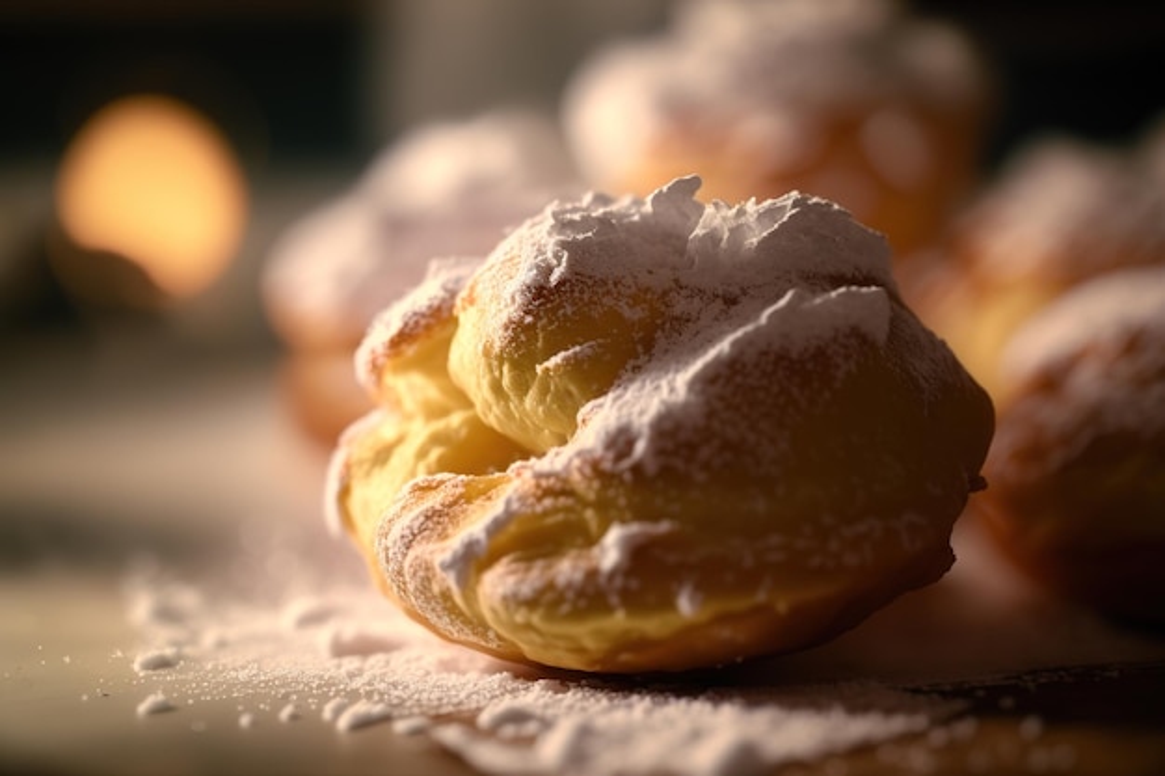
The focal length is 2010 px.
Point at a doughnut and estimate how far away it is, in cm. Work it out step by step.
Location: (661, 434)
Opposite edges: (332, 473), (990, 406)
Size in the image = √((990 - 332)² + (473 - 406)²) = 661 px
Physical size ≈ 7.3 cm
Distance from the camera = focal length · physical size / size in the image = 2010 · 7.3 / 661 = 22.2 cm
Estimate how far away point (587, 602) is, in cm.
21.2
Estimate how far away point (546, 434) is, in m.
0.229
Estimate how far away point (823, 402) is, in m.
0.218
